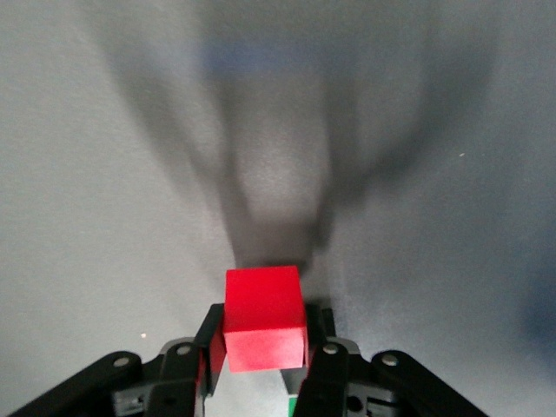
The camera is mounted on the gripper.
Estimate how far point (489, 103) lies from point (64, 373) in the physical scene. 310 mm
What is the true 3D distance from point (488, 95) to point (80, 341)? The distance is about 270 mm.
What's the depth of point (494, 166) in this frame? 153 mm or so.
